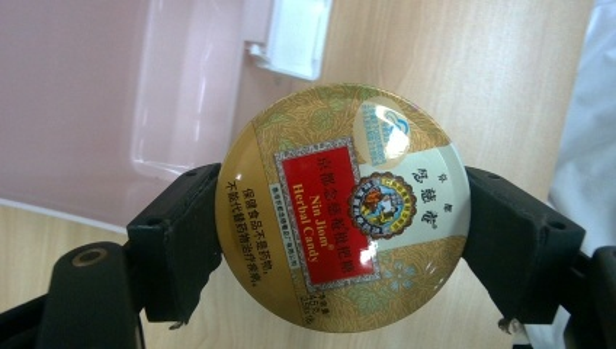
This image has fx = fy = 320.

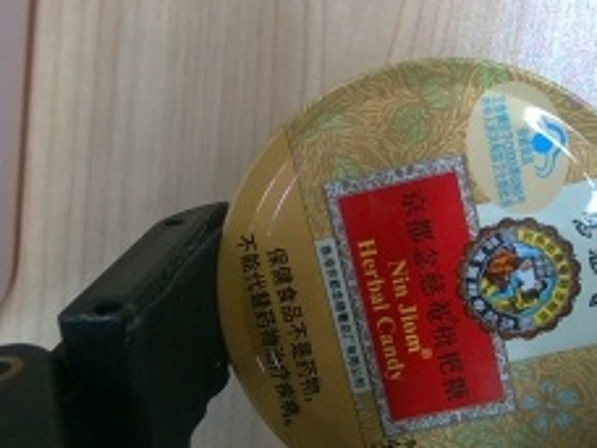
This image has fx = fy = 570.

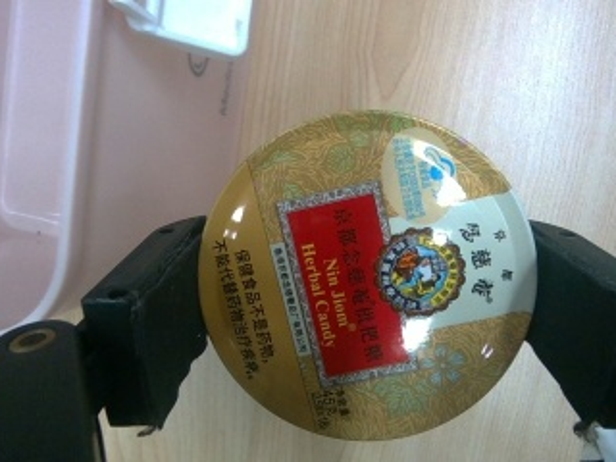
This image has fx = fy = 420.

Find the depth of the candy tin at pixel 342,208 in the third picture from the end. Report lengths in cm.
8.4
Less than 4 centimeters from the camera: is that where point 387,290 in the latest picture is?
no
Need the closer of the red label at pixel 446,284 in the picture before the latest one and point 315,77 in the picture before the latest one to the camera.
red label at pixel 446,284 in the picture before the latest one
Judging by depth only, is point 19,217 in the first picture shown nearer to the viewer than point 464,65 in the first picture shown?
no
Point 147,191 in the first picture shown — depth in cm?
27.5
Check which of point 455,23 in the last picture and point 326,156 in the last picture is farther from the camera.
point 455,23 in the last picture
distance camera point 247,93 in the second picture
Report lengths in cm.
13.3
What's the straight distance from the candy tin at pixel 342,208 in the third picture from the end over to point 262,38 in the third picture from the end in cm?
8.4
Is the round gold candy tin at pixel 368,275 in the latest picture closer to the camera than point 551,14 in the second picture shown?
yes
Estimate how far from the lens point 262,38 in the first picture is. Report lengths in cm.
13.0
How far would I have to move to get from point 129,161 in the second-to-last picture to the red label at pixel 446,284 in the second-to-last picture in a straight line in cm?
8.7
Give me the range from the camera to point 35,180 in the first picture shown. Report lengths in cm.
19.3
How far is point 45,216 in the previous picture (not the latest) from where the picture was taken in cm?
14.6
